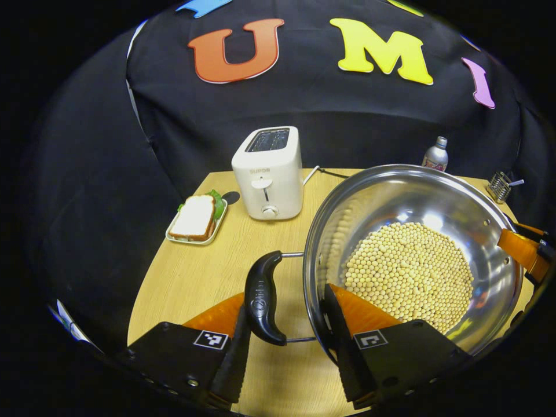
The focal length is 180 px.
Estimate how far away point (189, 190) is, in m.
0.681
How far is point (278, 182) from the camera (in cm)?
31.4
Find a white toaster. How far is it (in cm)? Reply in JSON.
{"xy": [265, 163], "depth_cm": 29.0}
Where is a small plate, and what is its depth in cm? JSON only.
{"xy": [180, 241], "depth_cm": 33.8}
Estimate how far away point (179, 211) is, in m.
0.377
